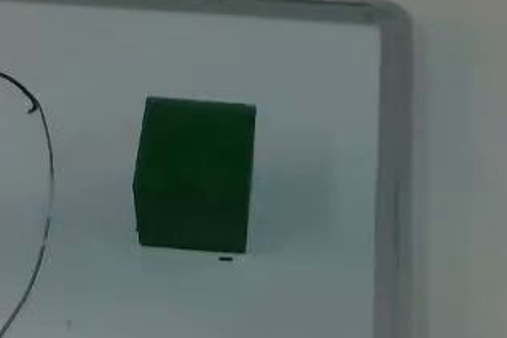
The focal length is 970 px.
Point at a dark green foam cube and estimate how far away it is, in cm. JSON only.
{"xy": [198, 174], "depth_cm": 41.4}
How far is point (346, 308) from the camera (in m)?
0.437
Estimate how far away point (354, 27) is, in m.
0.527
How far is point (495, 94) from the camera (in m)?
0.505
